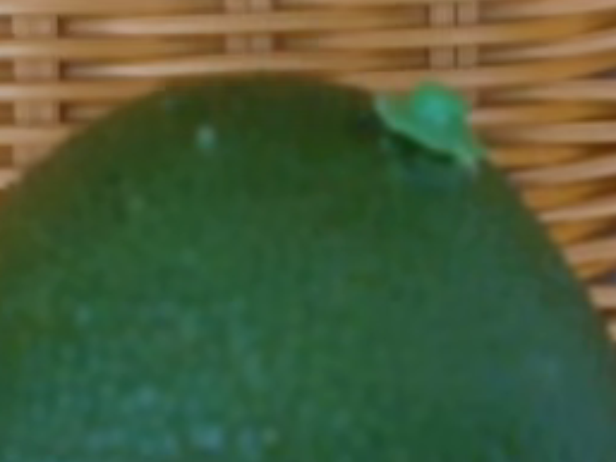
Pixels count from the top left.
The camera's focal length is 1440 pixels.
Could you check if the point at x=305, y=10 is closer to the camera than 13 cm?

No.

What's the distance to the point at x=80, y=63 from the camera position?

Maybe 20.2 cm.

From where this photo was taken, how far away is the point at x=598, y=235?

It's roughly 21.8 cm from the lens.

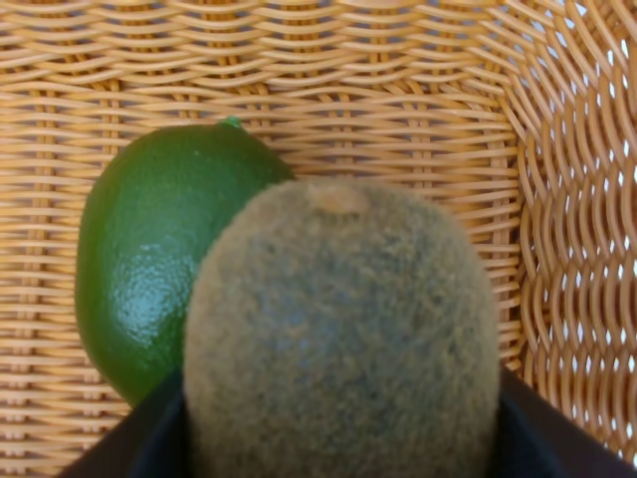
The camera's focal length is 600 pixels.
Could you check if the point at x=44, y=294 is closer to the camera than 8.4 cm?

No.

What's the distance to the point at x=53, y=235 from the camera position?

Maybe 21.0 cm.

From where this photo was taken, how far away is the point at x=251, y=92?

It's roughly 21.7 cm from the lens.

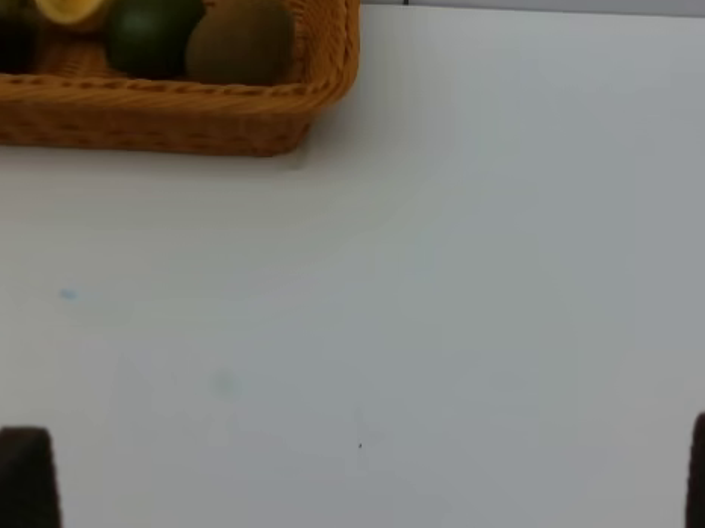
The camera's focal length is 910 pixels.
Could you check if the light basket at pixel x=165, y=115 is closer to the camera than 40 cm?

No.

What's the distance to the point at x=590, y=297 from the camera position?

Maybe 48.6 cm.

From where this photo was taken, how far away is the point at x=555, y=155?

It's roughly 55.7 cm from the lens.

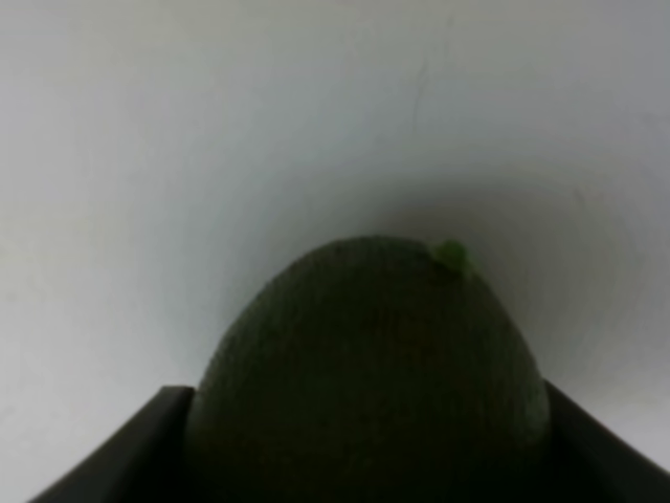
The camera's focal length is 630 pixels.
Could you check if the point at x=147, y=122 is closer to the camera than 7 cm?

No.

What's the distance to the point at x=217, y=136 from the camera position?

Maybe 12.7 cm.

From where this photo was taken, how far away is the point at x=199, y=57?

It's roughly 12.1 cm from the lens.

